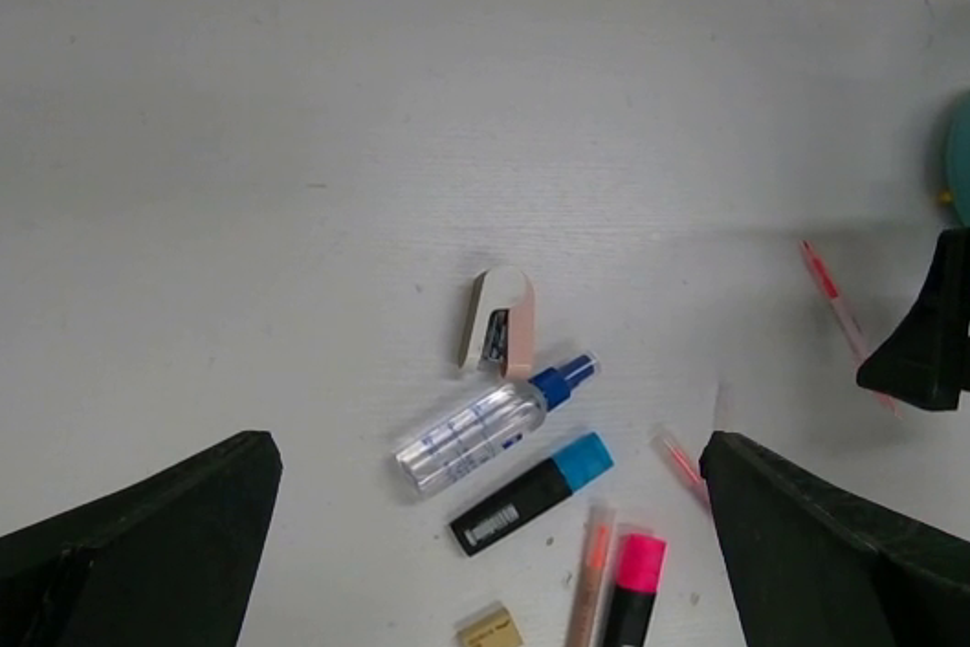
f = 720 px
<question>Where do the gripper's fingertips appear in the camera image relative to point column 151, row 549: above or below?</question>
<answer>In the camera image, the gripper's fingertips are above point column 151, row 549.</answer>
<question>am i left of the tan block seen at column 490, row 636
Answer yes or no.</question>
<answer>No</answer>
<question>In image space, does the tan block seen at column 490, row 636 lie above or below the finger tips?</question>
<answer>The tan block seen at column 490, row 636 appears below the finger tips in the picture.</answer>
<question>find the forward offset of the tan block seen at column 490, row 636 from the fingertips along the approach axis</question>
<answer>The tan block seen at column 490, row 636: 61 mm.</answer>
